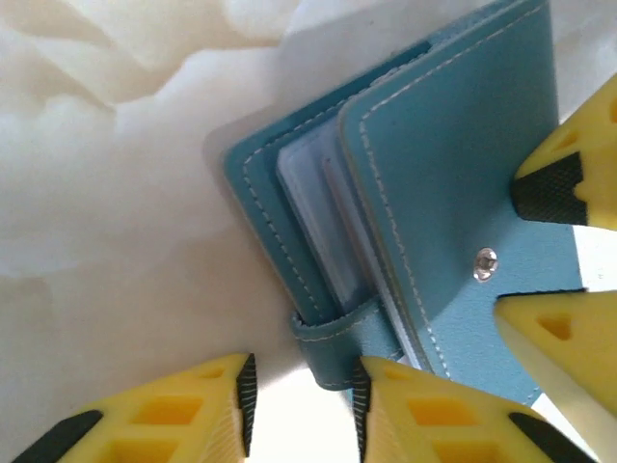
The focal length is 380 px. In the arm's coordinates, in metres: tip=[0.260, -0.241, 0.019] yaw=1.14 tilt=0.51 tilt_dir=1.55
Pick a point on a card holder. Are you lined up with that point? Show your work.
Card holder: at (438, 125)
Where the gripper would land: (305, 373)
Gap right in the image: about 0.021 m
Gap up in the image: about 0.059 m
Image right, in the arm's axes = (cos(yaw), sin(yaw)) = (cos(1.14), sin(1.14)) = (0.418, 0.909)
Image up, in the arm's axes = (-sin(yaw), cos(yaw)) = (-0.909, 0.418)
Move = gap right * image right + gap up * image up = 0.021 * (0.418, 0.909) + 0.059 * (-0.909, 0.418) = (-0.045, 0.044) m
Target = tip + move = (0.260, -0.241) + (-0.045, 0.044) = (0.215, -0.197) m
Distance to move = sqrt((-0.045)^2 + 0.044^2) = 0.063 m
Lined up (within 0.02 m)? 0.063 >= 0.02, so no
